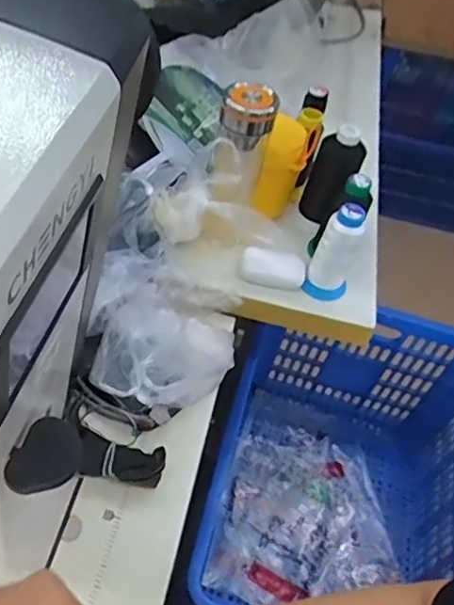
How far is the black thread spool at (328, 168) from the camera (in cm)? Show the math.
Edge pixels: (353, 126), (311, 222)
Actual size ≈ 13.8 cm
Size in the image = √((353 - 311)² + (222 - 126)²) = 105 px
Focal length ≈ 590 px
Distance = focal length × actual size / size in the image = 590 × 13.8 / 105 = 77.5 cm
